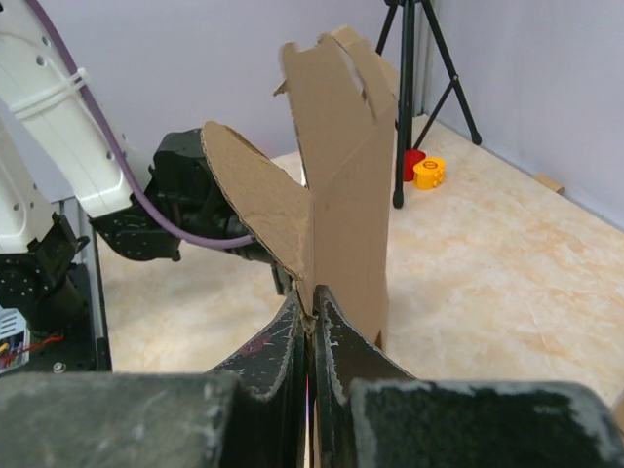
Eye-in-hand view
Depth estimate for the spot at <541, 57>, please. (in inches)
Around 26.1 inches.
Does the camera see the spot at <58, 216> from a shorter distance than the spot at <432, 241>?
Yes.
In the actual world, the spot at <437, 243> is how far from the spot at <541, 57> in inches?
Around 14.0 inches.
I'm trying to figure out how much farther back the spot at <138, 65> is than the spot at <25, 365>. Any idea in inches?
Around 7.6 inches.
Distance of the spot at <432, 241> relative to the spot at <424, 41> in inches?
Around 19.3 inches.
Which is the closer of the two, the spot at <437, 243> or the spot at <424, 41>?
The spot at <437, 243>.
How far are the spot at <138, 65> and the spot at <25, 365> from each other in inches?
Around 18.5 inches.
